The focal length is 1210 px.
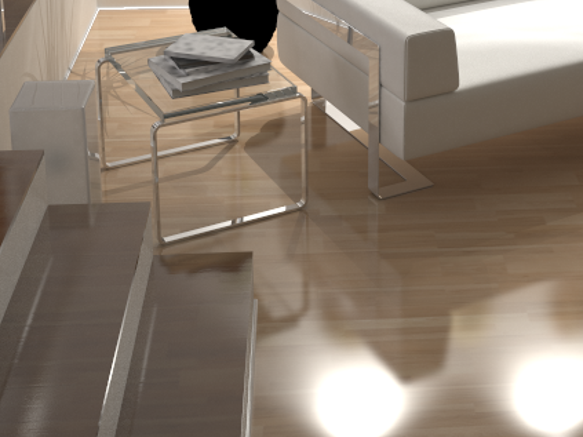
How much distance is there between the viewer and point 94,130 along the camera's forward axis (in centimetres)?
339

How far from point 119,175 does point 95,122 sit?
0.54 metres

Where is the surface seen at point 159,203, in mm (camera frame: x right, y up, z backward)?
(-364, 49, -3493)

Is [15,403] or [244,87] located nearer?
[15,403]

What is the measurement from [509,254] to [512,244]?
0.05 meters

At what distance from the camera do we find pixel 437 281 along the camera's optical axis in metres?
3.35

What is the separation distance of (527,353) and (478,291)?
11.3 inches

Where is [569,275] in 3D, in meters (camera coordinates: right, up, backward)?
(0.76, -0.16, -3.35)

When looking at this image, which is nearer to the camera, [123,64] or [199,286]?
[199,286]

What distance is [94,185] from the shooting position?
135 inches

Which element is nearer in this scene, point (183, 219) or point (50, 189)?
point (50, 189)

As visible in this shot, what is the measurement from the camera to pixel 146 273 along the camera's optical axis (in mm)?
3097

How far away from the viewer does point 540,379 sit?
2.97 meters

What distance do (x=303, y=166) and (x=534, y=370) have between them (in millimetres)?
995

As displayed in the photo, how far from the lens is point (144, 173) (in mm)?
3950

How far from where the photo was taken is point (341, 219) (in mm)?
3653

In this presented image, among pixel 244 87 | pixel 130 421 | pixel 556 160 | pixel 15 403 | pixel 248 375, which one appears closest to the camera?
pixel 15 403

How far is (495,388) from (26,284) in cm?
109

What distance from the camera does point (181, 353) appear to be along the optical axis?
9.38 ft

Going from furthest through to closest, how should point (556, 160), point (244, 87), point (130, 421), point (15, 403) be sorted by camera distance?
point (556, 160), point (244, 87), point (130, 421), point (15, 403)

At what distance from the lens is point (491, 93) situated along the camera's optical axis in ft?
11.7

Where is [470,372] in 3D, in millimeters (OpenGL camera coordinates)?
(429, -359, -3003)

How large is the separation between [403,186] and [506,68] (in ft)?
1.62
